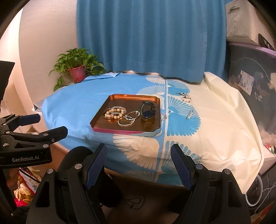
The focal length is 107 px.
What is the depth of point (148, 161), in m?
0.314
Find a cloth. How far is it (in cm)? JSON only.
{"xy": [215, 124], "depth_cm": 37.2}
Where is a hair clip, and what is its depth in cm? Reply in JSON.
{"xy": [189, 115], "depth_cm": 41.8}
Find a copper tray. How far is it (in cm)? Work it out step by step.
Position in the image: (100, 117)
Opposite edges: (96, 113), (160, 115)
Span in the image = √((160 - 96)² + (115 - 113)²) = 64 px
Real span ≈ 25.9 cm
Distance from the camera = focal length × real span / span in the image = 107 × 25.9 / 64 = 43.3 cm
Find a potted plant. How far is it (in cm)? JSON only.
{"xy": [77, 70], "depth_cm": 66.5}
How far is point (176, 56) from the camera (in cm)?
64.8
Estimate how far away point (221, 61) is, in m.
0.512
